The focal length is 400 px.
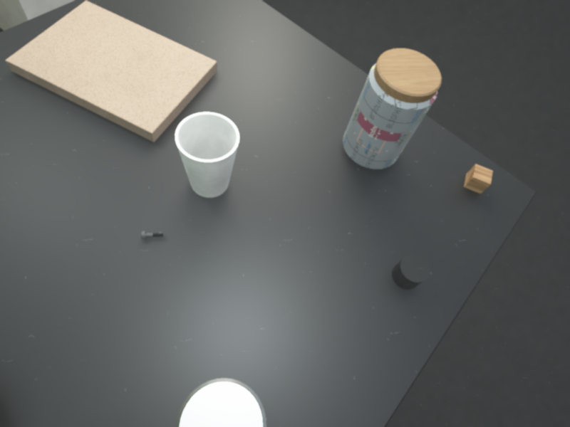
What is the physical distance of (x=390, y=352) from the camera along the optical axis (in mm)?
465

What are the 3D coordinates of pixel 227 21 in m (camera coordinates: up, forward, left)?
(0.336, 0.701, 0.100)

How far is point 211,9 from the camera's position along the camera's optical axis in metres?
0.711

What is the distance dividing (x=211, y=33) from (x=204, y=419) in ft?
1.924

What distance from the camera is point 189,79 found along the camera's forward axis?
597mm

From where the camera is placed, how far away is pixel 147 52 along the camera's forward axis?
0.612 metres

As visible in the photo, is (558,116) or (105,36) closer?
(105,36)

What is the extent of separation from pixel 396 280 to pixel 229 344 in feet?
0.714

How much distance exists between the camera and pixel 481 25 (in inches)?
74.29

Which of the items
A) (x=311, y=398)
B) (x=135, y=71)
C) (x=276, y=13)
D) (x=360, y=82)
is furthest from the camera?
(x=276, y=13)

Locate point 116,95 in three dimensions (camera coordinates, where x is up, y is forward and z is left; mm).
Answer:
(167, 564, 237)

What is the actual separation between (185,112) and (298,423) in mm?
438

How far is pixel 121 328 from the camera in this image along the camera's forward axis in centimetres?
43.7

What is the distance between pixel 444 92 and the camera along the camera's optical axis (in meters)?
1.629

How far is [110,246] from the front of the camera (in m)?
0.479

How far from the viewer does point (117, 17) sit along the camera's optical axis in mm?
639

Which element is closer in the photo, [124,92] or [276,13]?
[124,92]

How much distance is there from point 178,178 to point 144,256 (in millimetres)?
117

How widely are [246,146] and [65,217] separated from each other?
0.822ft

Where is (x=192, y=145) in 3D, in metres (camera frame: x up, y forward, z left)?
(0.085, 0.502, 0.115)

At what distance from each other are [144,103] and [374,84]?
31.6cm

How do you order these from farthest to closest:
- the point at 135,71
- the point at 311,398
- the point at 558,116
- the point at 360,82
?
the point at 558,116
the point at 360,82
the point at 135,71
the point at 311,398

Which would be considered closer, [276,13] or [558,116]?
[276,13]
